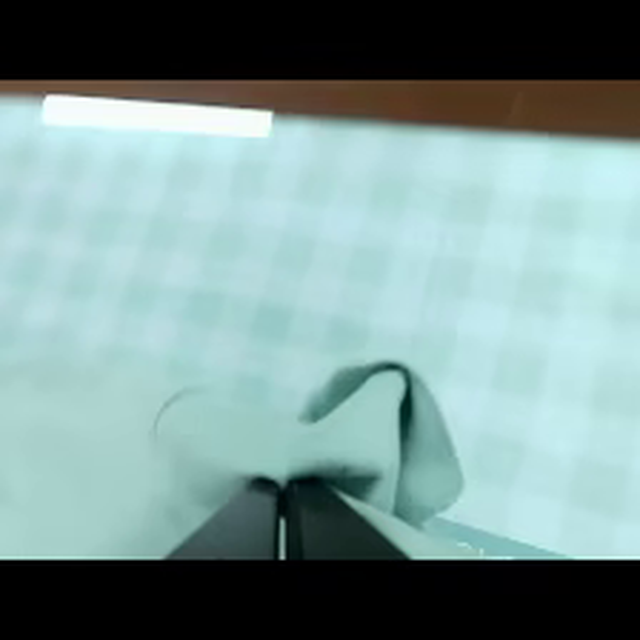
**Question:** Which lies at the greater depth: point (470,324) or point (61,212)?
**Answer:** I think point (61,212).

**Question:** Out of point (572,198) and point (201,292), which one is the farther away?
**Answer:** Farther: point (201,292)

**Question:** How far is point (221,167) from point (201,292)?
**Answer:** It's about 14.8 cm.

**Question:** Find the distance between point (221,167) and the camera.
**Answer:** About 72.3 cm from the camera.

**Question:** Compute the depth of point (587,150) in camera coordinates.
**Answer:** About 60.4 cm.

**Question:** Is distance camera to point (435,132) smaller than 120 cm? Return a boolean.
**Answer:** True

